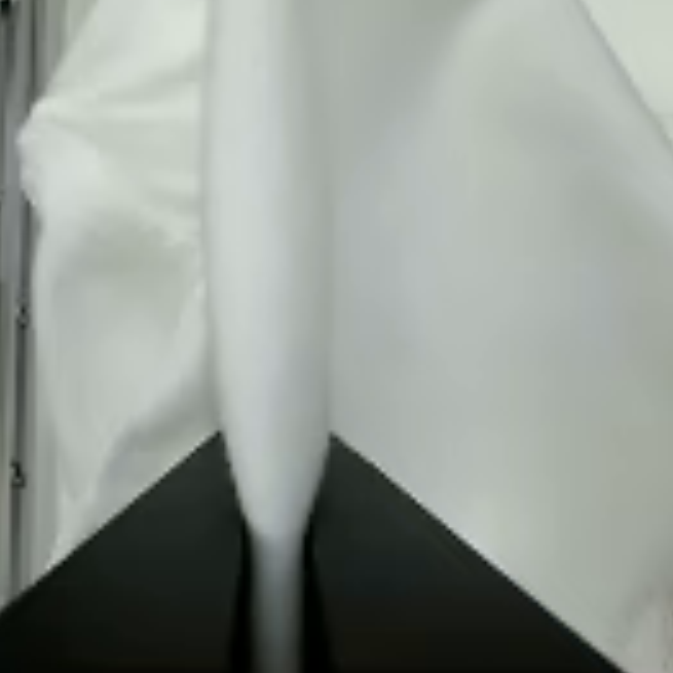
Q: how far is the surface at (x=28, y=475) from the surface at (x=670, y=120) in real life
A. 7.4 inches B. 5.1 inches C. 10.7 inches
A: C. 10.7 inches
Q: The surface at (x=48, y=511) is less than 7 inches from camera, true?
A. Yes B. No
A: B. No
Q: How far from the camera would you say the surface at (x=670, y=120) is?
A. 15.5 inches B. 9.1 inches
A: A. 15.5 inches
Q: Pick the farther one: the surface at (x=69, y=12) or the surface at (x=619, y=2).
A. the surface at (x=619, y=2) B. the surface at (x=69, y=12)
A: B. the surface at (x=69, y=12)
